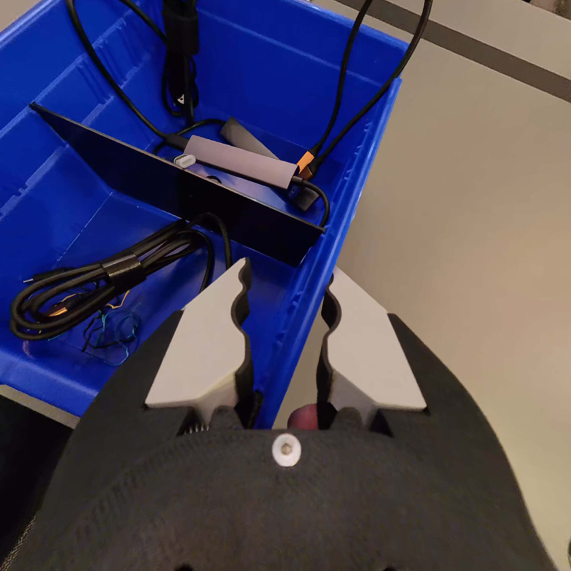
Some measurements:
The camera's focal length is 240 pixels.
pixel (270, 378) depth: 4.5 inches
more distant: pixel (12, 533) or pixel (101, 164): pixel (12, 533)
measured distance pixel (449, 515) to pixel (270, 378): 3.2 inches
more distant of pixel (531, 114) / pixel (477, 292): pixel (531, 114)
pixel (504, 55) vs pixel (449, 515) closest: pixel (449, 515)
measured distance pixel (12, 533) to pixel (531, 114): 30.4 inches
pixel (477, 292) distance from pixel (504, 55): 14.6 inches
